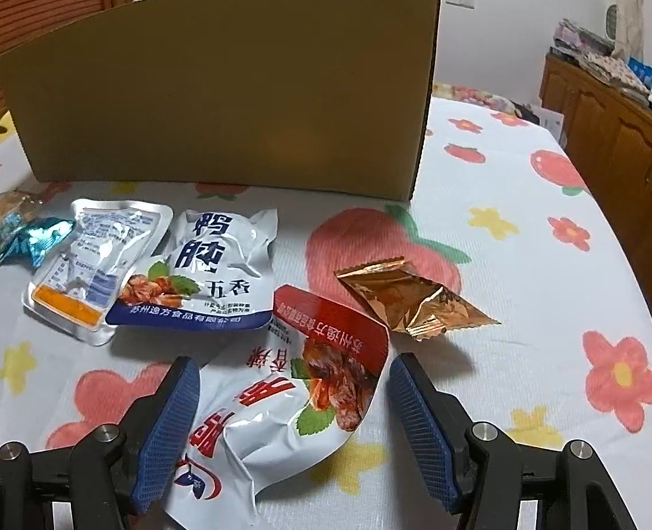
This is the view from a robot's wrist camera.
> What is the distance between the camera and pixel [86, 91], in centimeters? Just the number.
16.6
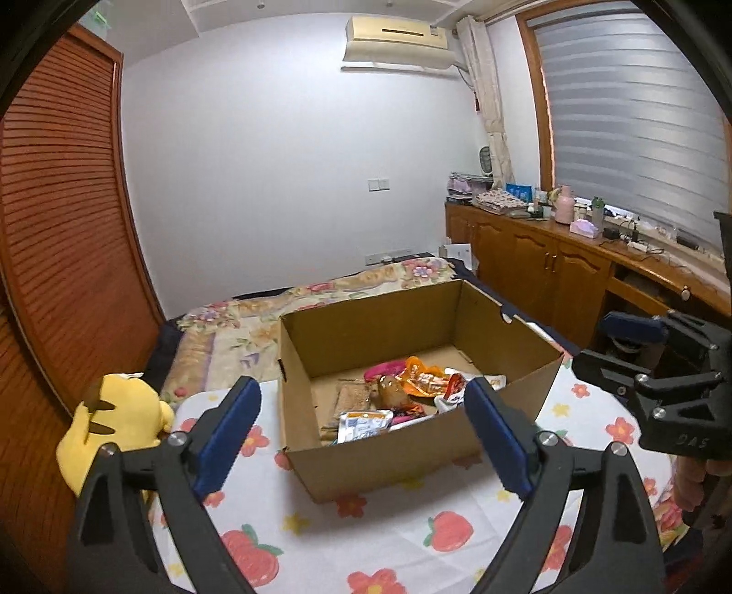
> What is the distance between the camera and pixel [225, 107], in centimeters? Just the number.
145.3
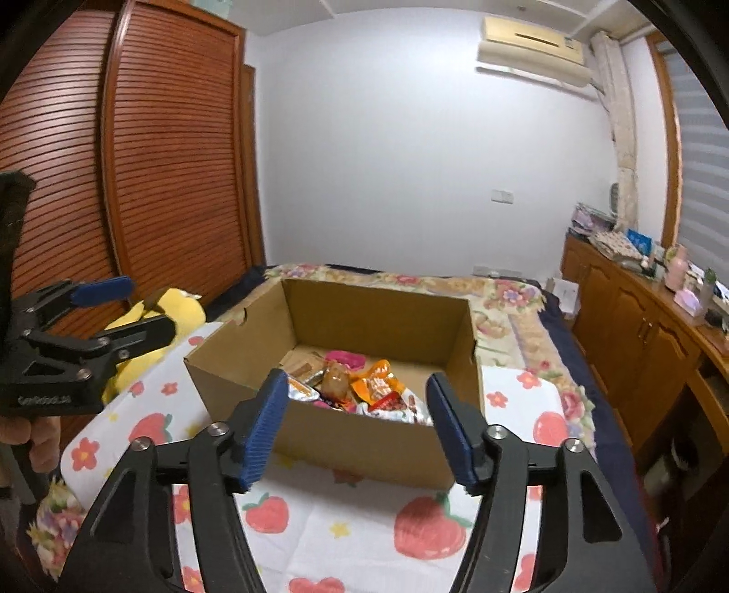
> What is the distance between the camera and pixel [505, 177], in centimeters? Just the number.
170.6
